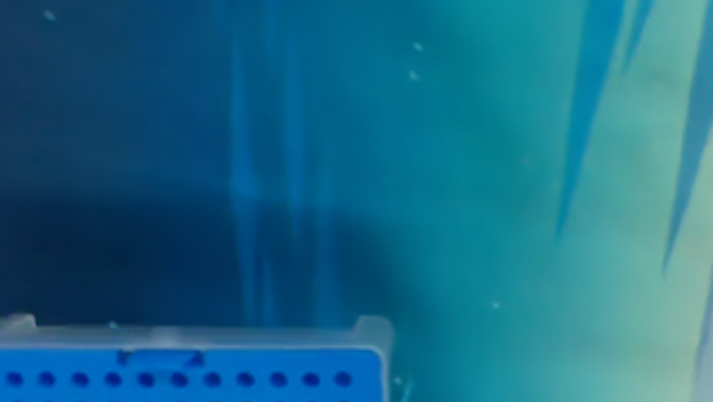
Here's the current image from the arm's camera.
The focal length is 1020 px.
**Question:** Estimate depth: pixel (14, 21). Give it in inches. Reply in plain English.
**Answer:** 12.6 inches from the camera.

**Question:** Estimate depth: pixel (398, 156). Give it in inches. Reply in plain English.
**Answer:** 12.2 inches from the camera.

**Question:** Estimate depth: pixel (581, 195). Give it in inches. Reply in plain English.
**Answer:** 12.0 inches from the camera.

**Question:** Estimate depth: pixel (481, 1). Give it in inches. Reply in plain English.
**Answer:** 11.8 inches from the camera.

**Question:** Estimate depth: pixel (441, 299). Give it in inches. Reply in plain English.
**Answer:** 12.4 inches from the camera.

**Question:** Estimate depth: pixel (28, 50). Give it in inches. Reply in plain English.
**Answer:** 12.6 inches from the camera.

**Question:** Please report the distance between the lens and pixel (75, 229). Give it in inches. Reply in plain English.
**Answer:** Depth: 12.9 inches.

